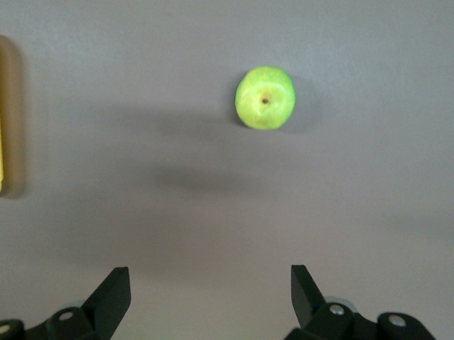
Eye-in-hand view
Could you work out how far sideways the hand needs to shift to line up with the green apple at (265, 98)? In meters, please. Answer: right 0.057 m
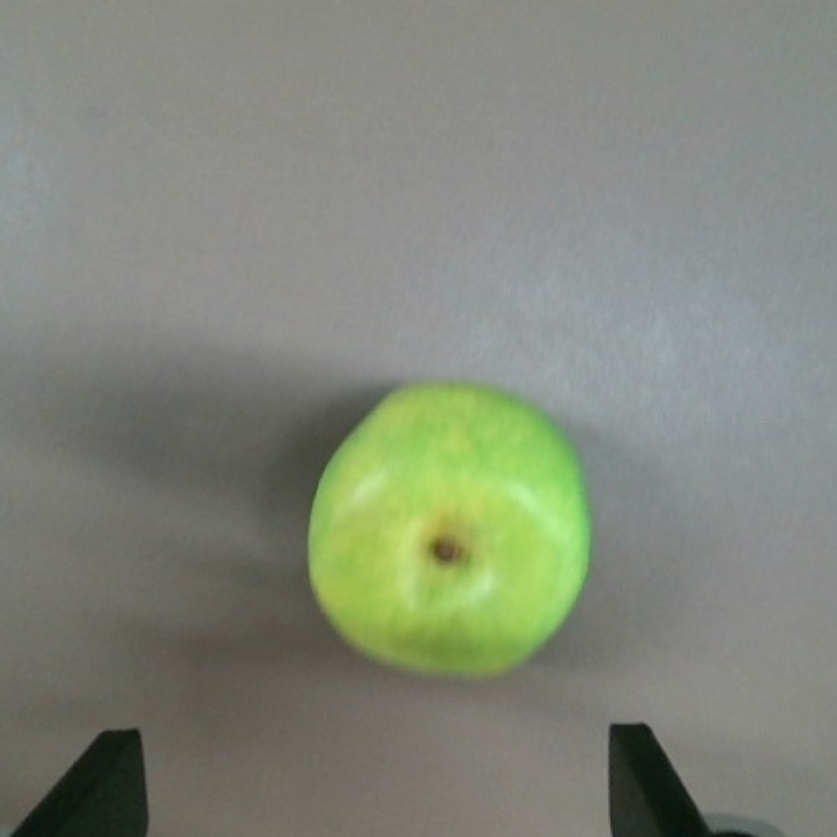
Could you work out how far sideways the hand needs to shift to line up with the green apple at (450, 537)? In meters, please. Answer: right 0.016 m
